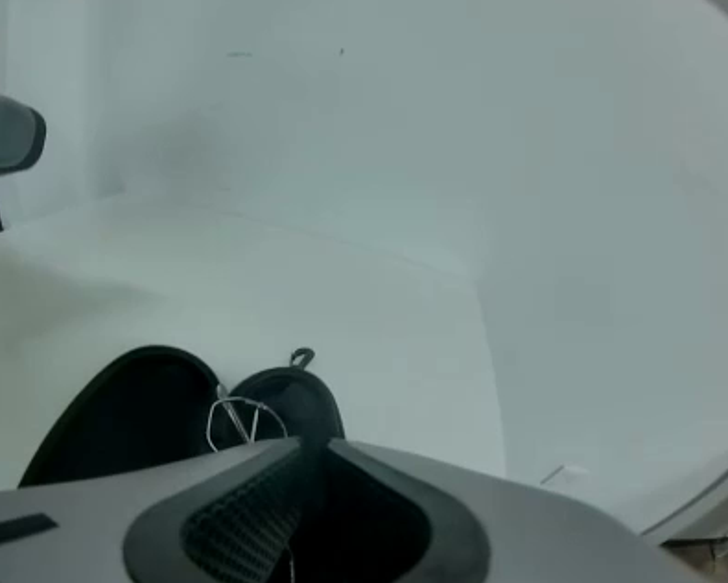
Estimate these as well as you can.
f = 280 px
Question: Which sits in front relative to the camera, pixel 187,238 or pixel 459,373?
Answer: Pixel 459,373

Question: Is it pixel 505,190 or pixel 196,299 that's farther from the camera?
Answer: Pixel 505,190

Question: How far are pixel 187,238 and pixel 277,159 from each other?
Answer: 19.9 cm

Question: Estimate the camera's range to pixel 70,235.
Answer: 32.1 cm

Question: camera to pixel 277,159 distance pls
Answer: 42.5 cm

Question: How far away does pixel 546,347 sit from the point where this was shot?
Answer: 45.6 cm

